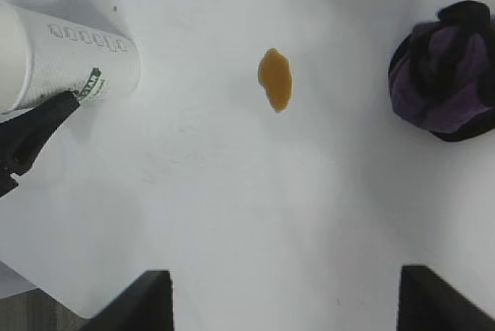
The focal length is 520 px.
- How long is the stain @ (274, 78) at its longest point? A rough figure will do.
- 5 centimetres
- Say which is nearer to the lens: the stain @ (274, 78) or the rag @ (486, 73).
- the rag
- depth from camera for the cup @ (50, 56)
A rough figure will do.
- 36 centimetres
